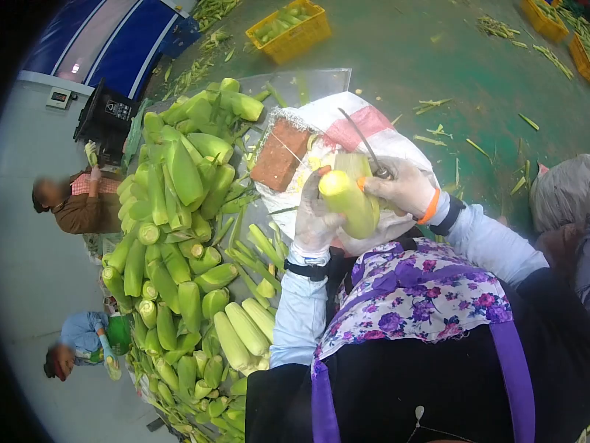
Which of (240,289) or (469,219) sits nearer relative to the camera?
(469,219)

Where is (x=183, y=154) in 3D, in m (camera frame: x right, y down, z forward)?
(-0.321, -0.186, 0.567)

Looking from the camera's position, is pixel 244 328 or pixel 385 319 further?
pixel 244 328

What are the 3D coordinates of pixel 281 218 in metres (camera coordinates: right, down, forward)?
(-0.039, -0.008, 0.627)

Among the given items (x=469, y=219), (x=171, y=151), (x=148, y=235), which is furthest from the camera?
(x=148, y=235)

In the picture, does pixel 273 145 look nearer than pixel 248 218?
Yes

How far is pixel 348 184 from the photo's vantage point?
0.952ft

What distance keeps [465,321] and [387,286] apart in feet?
0.395

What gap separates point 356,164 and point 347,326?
0.223 meters

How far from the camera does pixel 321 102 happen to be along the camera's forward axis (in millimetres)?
610

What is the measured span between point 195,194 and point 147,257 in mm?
348

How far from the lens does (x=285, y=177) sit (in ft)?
2.024

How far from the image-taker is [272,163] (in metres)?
0.619

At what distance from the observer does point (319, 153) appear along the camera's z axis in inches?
23.81

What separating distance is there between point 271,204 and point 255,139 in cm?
24.9

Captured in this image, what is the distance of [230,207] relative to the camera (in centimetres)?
71.3

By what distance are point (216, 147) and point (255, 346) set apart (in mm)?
595

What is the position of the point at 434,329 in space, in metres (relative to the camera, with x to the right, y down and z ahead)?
(0.133, 0.107, 0.173)

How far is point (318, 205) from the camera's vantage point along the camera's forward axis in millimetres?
370

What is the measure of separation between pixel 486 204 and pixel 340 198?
1.405 meters

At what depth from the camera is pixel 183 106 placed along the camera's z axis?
70.5 centimetres

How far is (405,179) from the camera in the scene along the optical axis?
11.34 inches

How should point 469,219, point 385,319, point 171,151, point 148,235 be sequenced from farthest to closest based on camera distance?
point 148,235, point 171,151, point 469,219, point 385,319
